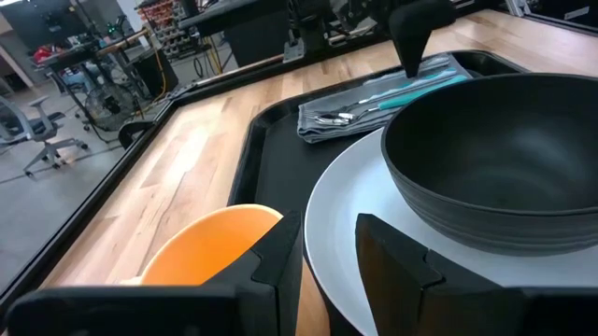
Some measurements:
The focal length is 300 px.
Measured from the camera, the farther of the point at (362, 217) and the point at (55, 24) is the point at (55, 24).
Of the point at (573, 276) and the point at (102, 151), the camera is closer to the point at (573, 276).
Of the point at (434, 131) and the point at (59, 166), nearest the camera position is the point at (434, 131).
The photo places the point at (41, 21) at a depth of 10.3 feet.
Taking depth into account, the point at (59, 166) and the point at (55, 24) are 5.0 feet apart.
